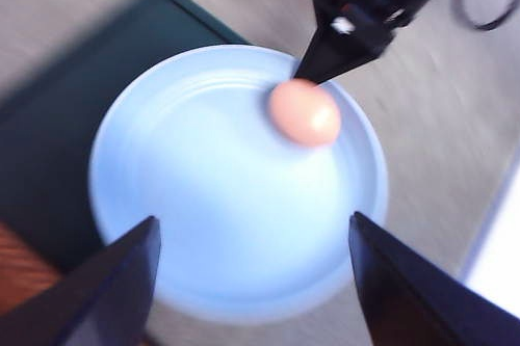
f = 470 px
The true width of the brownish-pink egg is 6 centimeters.
